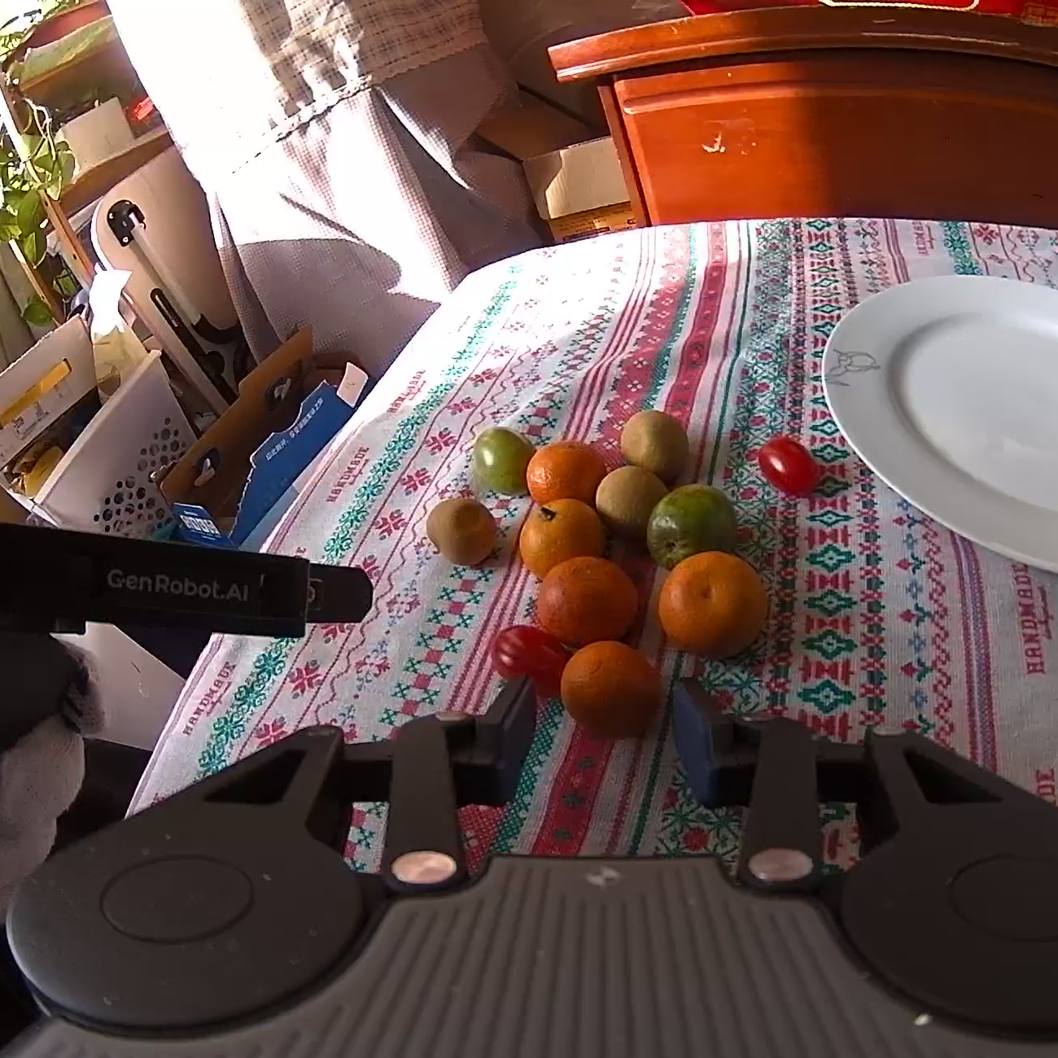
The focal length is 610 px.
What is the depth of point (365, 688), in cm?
21.5
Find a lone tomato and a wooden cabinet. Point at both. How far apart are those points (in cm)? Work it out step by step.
Lone tomato: pixel (787, 465), depth: about 21.9 cm
Wooden cabinet: pixel (895, 139), depth: about 29.4 cm
Gap in the image plane: about 26.4 cm
Depth gap = 29.4 - 21.9 = 7.5 cm
Straight-line distance = sqrt(gap in the image plane^2 + depth gap^2) = sqrt(26.4^2 + 7.5^2) = 27.4 cm
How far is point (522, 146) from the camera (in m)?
0.55
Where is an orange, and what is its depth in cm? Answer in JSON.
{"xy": [610, 688], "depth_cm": 15.2}
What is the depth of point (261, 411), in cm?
55.2
